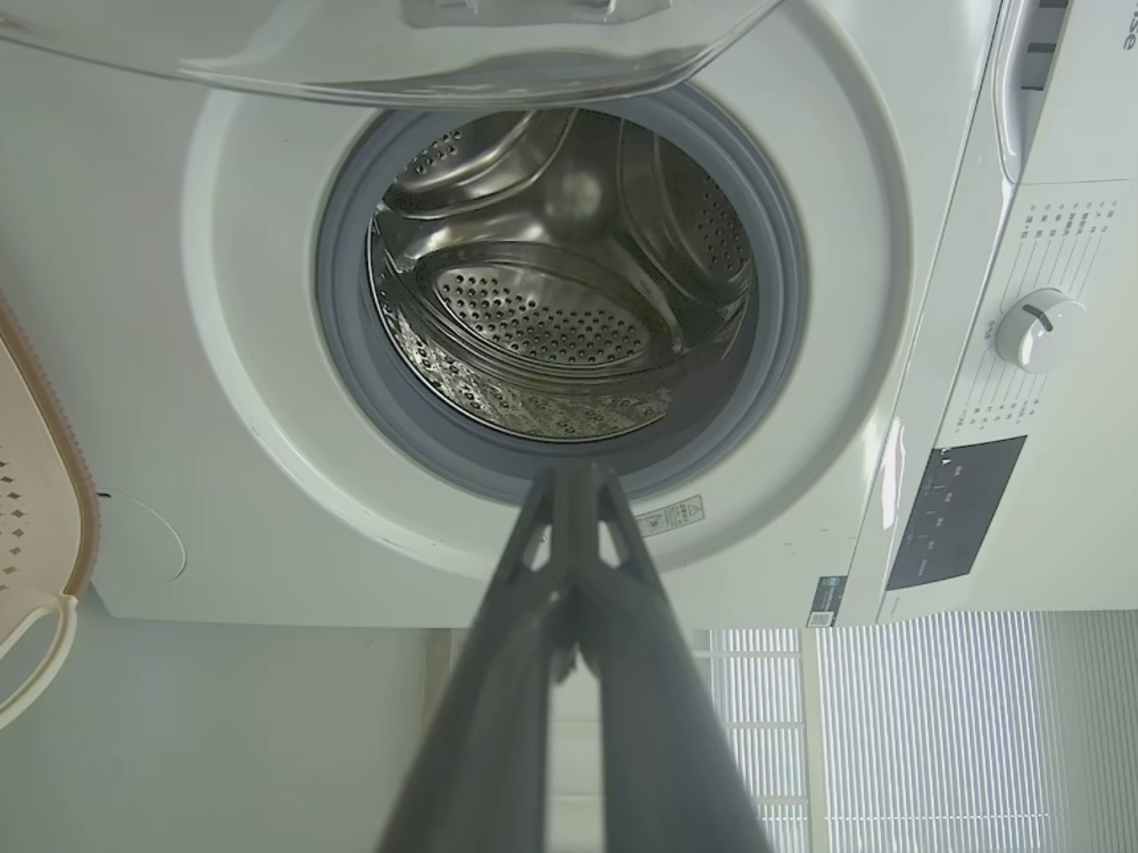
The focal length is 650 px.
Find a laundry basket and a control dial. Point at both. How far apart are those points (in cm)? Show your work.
Laundry basket: pixel (15, 518), depth ~ 45.2 cm
Control dial: pixel (1039, 333), depth ~ 43.7 cm
Difference in the image plane ~ 73.1 cm
Depth difference = 45.2 - 43.7 = 1.5 cm
Straight-line distance = sqrt(difference in the image plane**2 + depth difference**2) = sqrt(73.1**2 + 1.5**2) = 73.1 cm
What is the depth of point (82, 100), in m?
0.37
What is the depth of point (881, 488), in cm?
52.3
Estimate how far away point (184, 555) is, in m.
0.58
